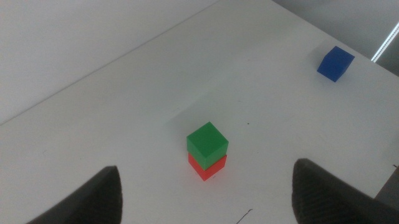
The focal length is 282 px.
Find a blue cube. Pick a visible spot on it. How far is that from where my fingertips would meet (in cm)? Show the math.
Where the fingertips would meet: pixel (208, 185), depth: about 11.9 cm
Blue cube: pixel (334, 63), depth: about 62.7 cm
Forward = object depth - fingertip depth = 62.7 - 11.9 = 50.8 cm
Right of the fingertips: about 29.6 cm
Down from the fingertips: about -13.8 cm
Distance = sqrt(forward^2 + right^2 + down^2) = sqrt(50.8^2 + 29.6^2 + (-13.8)^2) = 60.4 cm
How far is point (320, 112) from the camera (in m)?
0.622
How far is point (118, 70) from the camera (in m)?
0.707
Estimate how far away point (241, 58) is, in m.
0.729
